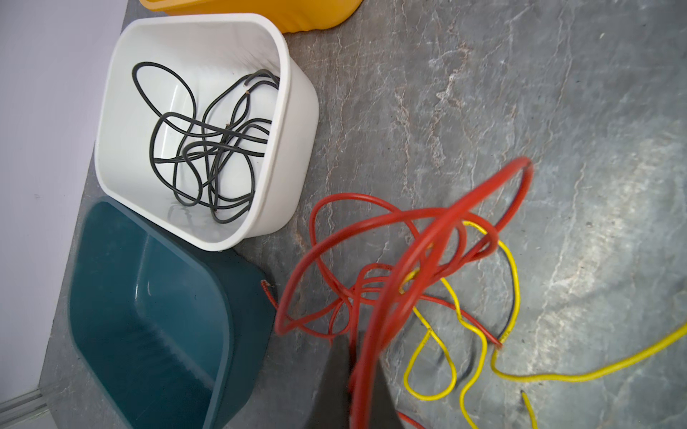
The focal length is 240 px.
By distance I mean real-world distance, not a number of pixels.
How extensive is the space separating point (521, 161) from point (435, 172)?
0.051 metres

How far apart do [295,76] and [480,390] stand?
237 mm

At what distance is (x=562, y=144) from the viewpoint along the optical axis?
14.9 centimetres

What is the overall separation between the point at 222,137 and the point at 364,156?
16.8 centimetres

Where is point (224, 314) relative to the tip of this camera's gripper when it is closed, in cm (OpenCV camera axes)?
(-8.6, 1.7, 7.5)

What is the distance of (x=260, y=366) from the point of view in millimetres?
235

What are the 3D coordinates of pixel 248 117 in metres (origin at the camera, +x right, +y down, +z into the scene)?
(-0.104, -0.092, 0.253)

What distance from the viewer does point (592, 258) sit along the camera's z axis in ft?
0.464

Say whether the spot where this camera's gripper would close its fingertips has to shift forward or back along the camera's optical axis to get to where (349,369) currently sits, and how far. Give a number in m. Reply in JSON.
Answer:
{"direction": "back", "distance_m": 0.019}

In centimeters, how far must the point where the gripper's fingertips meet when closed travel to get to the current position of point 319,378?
14.8

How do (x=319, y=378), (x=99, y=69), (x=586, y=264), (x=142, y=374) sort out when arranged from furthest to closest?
(x=99, y=69)
(x=142, y=374)
(x=319, y=378)
(x=586, y=264)

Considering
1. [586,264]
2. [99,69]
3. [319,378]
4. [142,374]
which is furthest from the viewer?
[99,69]

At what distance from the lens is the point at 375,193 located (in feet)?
0.646

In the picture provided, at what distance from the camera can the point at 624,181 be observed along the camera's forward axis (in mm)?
137

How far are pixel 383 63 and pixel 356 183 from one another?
0.310 ft

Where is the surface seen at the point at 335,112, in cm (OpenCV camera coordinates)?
(-1.1, -8.2, 21.5)

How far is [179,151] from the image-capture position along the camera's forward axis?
0.291 meters

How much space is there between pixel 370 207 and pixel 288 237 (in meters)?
0.086

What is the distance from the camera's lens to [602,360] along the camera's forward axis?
13.8 cm

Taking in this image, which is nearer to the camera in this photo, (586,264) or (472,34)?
(586,264)

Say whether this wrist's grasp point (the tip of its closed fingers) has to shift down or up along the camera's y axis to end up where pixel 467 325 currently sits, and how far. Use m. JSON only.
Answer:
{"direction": "down", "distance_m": 0.022}

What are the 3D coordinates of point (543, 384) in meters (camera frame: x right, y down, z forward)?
(0.120, 0.100, 0.148)

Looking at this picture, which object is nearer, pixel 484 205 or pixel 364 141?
pixel 484 205

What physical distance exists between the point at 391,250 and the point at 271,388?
0.176 meters

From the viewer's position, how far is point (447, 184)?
0.573ft

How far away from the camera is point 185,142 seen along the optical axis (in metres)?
0.294

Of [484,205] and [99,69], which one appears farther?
[99,69]
